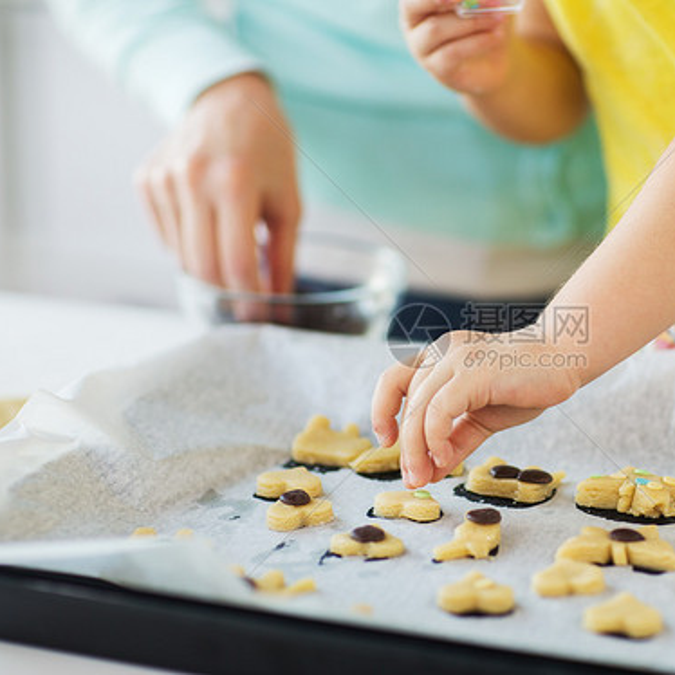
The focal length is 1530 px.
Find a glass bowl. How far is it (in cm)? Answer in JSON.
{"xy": [318, 293], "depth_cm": 98.0}
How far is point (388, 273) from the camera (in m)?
0.979
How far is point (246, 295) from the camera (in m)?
0.903
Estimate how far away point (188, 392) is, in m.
0.796
